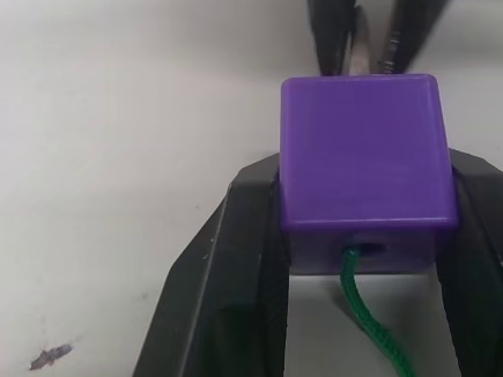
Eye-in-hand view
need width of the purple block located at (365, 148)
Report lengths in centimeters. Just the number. 2.9
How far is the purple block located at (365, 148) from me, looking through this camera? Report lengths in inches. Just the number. 3.1
